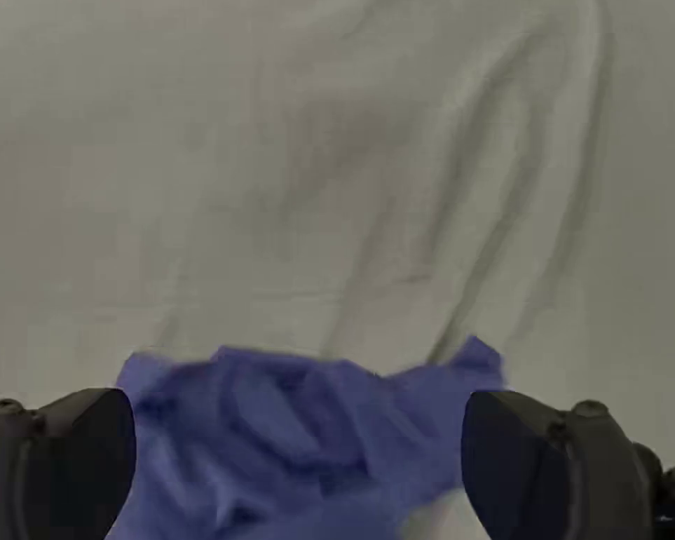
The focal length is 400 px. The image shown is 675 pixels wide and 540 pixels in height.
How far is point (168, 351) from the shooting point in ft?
0.617

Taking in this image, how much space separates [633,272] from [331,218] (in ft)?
0.646

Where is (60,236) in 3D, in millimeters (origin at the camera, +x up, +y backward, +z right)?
(16, -205, -169)

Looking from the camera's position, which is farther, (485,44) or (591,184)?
(485,44)

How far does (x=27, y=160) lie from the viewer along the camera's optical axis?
0.727ft

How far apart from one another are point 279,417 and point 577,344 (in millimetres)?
164

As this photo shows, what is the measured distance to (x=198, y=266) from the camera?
0.204m

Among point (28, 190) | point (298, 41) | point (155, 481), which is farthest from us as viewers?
point (298, 41)

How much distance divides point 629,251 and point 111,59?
0.410 m

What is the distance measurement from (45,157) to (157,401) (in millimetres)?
188

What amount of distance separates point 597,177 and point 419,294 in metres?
0.158

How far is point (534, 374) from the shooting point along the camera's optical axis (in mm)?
193

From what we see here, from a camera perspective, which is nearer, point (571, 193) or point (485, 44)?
point (571, 193)

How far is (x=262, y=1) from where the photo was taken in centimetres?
28.1

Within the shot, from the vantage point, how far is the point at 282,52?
0.259 m

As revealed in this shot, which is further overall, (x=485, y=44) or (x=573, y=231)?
(x=485, y=44)

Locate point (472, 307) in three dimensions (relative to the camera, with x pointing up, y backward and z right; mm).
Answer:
(-21, -203, 71)

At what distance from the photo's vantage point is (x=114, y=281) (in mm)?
198

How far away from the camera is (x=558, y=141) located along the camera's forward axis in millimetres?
242

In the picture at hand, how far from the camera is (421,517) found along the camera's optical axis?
0.169 m

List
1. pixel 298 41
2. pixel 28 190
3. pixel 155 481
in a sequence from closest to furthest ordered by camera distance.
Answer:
pixel 155 481 < pixel 28 190 < pixel 298 41

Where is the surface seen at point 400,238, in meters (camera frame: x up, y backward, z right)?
(0.017, -0.214, 0.034)

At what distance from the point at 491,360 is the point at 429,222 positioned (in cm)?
8.1
